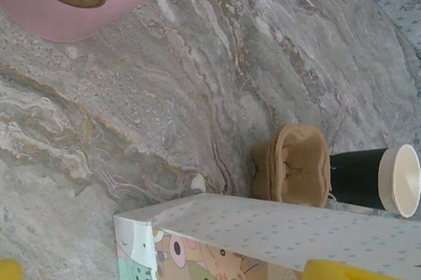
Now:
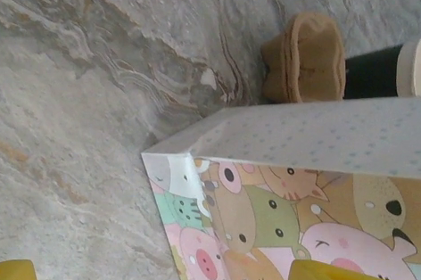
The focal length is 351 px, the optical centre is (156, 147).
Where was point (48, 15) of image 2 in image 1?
[54, 143]
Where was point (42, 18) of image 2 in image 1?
[49, 146]
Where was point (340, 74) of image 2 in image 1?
[325, 175]
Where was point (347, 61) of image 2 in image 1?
[334, 159]
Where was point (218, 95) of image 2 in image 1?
hidden
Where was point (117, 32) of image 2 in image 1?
[114, 151]
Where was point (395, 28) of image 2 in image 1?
[389, 114]
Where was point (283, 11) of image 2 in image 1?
[274, 113]
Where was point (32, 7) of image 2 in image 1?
[41, 138]
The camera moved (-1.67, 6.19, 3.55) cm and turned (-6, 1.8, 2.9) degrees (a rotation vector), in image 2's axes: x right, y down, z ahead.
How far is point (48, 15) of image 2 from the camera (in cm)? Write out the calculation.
Match in image 1: (54, 143)
Lens distortion: small
With the camera's turn undone = (54, 143) rotated by (6, -1.8, -2.9) degrees = (40, 111)
Shift in y = 111 - 15 = 96 px
Pixels from centre = 111 - 147 = -36 px
Depth = (focal length * move down - pixels from centre * move ahead) / shift = (351 * 6.19 - (-36) * 3.55) / 96 = (2172.69 - (-127.8)) / 96 = 2300.49 / 96 = 24.0 cm
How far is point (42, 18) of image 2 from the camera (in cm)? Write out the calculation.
Match in image 1: (49, 146)
Lens distortion: small
With the camera's turn undone = (49, 146) rotated by (6, -1.8, -2.9) degrees = (35, 115)
Shift in y = 115 - 18 = 97 px
Pixels from centre = 115 - 147 = -32 px
Depth = (focal length * move down - pixels from centre * move ahead) / shift = (351 * 6.19 - (-32) * 3.55) / 97 = (2172.69 - (-113.6)) / 97 = 2286.29 / 97 = 23.6 cm
